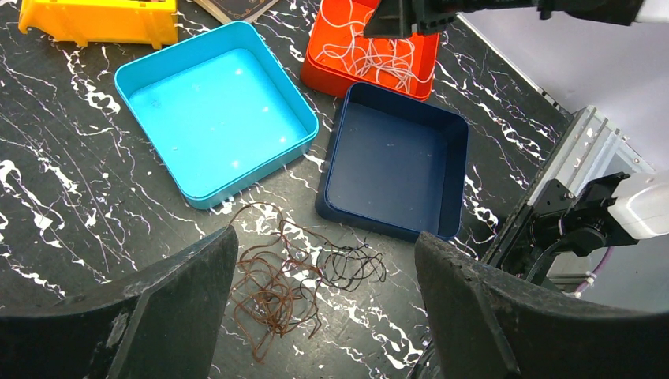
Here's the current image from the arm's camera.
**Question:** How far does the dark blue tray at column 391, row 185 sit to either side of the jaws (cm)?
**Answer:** Laterally, the dark blue tray at column 391, row 185 lies away from the gripper tips by 9.3 centimetres to the right.

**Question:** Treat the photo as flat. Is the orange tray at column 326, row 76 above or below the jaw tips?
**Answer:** The orange tray at column 326, row 76 appears above the jaw tips in the photo.

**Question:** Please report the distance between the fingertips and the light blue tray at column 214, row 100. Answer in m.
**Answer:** Distance from the claw tips to the light blue tray at column 214, row 100 is estimated at 0.374 metres.

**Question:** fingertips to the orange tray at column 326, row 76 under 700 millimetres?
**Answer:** Yes.

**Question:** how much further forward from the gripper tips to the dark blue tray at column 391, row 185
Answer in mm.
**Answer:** Along the tool axis, the dark blue tray at column 391, row 185 sits beyond the tool tip by 240 millimetres.

